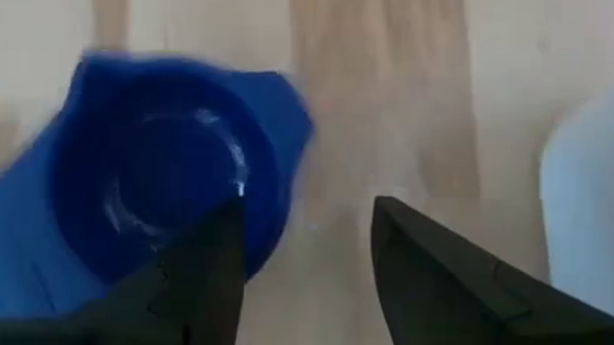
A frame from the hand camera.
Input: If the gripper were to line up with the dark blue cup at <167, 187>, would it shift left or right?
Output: left
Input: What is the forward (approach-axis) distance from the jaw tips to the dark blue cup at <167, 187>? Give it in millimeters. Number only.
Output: 6
